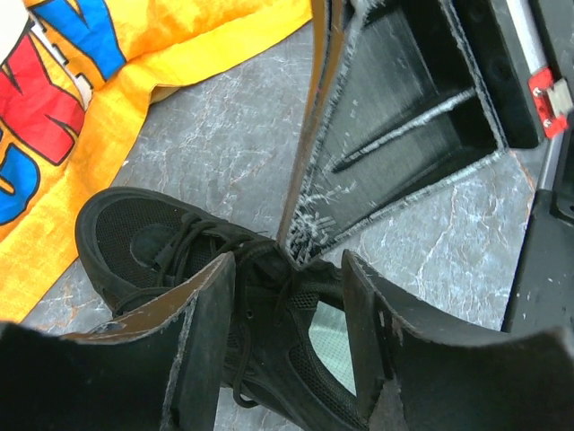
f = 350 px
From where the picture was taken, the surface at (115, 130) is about 32.0 centimeters away.
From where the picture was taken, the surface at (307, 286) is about 17.3 centimeters away.
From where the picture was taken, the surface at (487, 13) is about 9.3 centimeters away.
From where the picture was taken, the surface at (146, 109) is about 32.9 centimeters away.
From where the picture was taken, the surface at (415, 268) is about 29.6 centimeters away.
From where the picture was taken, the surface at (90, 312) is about 26.4 centimeters away.
